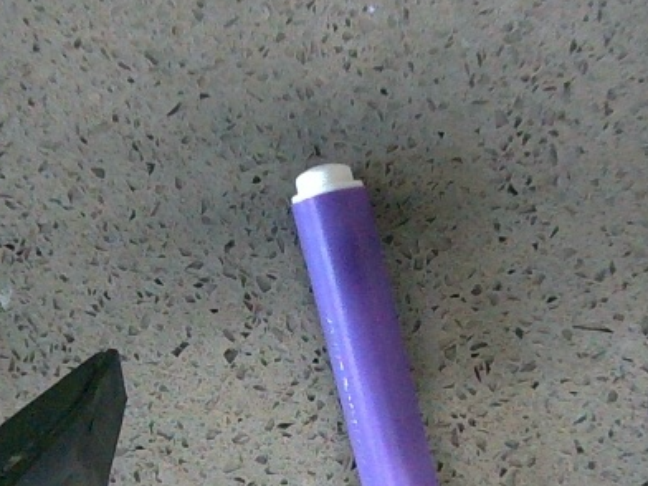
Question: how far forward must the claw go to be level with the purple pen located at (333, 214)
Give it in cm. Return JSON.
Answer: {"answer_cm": 3.9}

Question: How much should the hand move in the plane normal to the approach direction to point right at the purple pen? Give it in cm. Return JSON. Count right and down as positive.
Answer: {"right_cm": -0.6, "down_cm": -0.8}

